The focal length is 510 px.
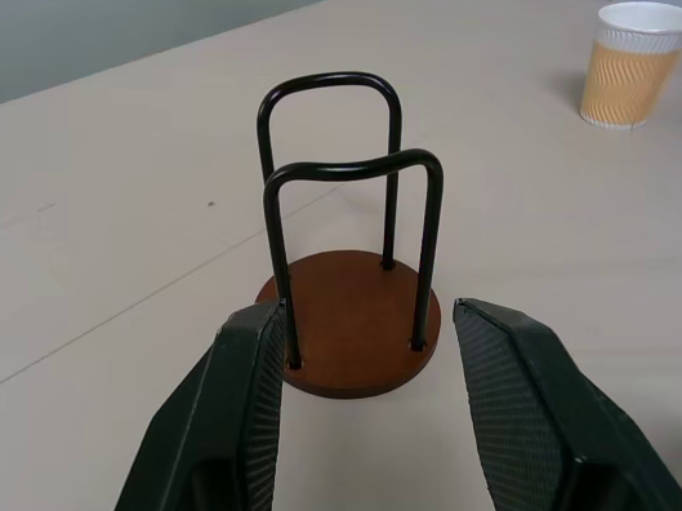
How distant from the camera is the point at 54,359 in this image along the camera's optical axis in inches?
11.15

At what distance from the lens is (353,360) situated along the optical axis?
246mm

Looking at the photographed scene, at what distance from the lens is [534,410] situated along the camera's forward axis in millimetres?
67

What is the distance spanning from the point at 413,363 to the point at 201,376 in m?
0.183

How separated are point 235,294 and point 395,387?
12.1 centimetres

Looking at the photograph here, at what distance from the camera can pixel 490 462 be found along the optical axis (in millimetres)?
83

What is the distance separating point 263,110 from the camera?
23.9 centimetres

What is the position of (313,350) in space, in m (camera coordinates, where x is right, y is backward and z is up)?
(-0.014, -0.254, -0.048)

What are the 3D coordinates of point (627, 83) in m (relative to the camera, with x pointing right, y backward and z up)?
(0.228, -0.420, 0.138)

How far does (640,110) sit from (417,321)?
0.336 metres

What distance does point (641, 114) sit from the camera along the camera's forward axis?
446 mm

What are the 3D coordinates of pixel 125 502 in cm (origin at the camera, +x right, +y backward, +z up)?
(-2.6, -5.8, -2.9)

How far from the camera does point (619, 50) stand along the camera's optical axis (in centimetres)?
40.6

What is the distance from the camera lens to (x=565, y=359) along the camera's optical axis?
0.072m

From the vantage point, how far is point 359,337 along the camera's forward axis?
25.8cm

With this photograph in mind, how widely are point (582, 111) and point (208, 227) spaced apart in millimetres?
341
